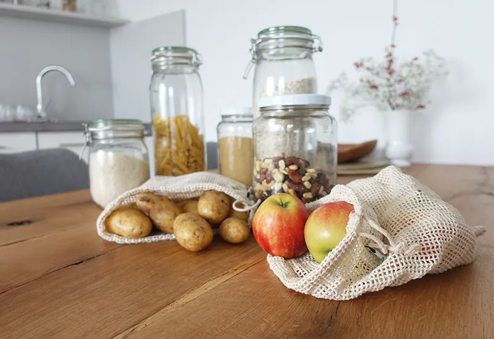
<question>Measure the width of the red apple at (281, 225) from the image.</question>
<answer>3.1 inches</answer>
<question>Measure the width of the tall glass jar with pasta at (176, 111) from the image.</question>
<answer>3.7 inches</answer>
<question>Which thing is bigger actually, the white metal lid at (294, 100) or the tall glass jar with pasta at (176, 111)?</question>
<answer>The tall glass jar with pasta</answer>
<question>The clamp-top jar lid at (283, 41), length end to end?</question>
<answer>4.5 inches</answer>
